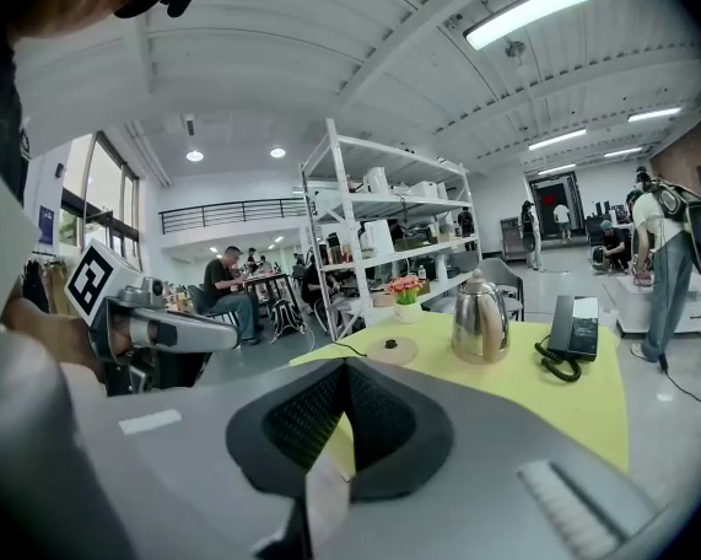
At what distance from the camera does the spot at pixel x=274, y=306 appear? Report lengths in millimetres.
2134
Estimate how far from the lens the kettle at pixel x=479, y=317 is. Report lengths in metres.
0.392
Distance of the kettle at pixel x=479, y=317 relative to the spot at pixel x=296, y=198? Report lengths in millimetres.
7563
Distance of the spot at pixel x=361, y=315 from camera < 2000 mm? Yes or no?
Yes
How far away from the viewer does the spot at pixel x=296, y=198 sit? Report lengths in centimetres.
675.1
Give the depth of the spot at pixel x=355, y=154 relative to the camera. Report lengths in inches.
50.4
